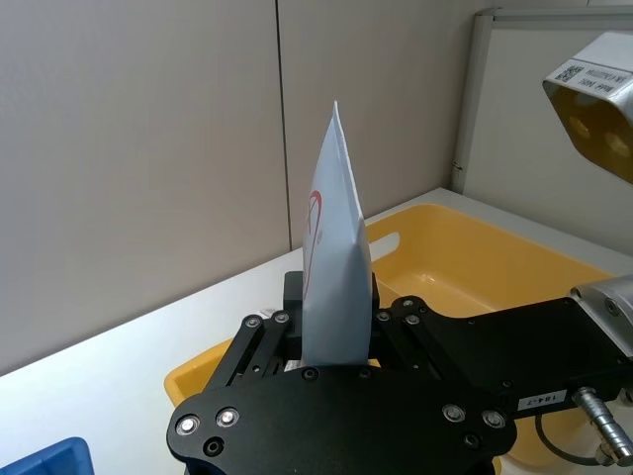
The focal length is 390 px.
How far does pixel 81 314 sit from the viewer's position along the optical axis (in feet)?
1.557

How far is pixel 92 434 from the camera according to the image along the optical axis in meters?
0.382

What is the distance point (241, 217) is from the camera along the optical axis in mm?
598

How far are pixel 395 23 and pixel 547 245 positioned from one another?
48.2 centimetres

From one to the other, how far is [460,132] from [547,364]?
0.824 meters

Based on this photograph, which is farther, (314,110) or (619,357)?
(314,110)

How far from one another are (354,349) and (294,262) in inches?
21.17

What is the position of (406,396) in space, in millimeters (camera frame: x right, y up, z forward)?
(29, -50, 123)

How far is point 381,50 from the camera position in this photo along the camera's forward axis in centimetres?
64.2

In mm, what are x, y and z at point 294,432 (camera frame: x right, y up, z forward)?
(-6, -56, 111)

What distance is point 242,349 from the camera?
149mm

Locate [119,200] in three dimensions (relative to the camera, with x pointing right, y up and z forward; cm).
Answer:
(-23.1, 4.5, 45.5)

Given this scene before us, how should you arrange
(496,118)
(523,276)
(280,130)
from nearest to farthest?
(523,276)
(280,130)
(496,118)

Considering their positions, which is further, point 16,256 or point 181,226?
point 181,226

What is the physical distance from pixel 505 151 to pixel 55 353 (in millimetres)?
846

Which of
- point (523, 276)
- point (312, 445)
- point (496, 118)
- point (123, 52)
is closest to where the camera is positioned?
point (312, 445)

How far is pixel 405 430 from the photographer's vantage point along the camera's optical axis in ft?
0.363

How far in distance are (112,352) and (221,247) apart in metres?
0.203

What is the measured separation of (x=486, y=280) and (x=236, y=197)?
1.236 ft

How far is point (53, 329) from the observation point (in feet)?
1.500

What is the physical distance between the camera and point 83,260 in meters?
0.452

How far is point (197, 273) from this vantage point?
57.9 cm
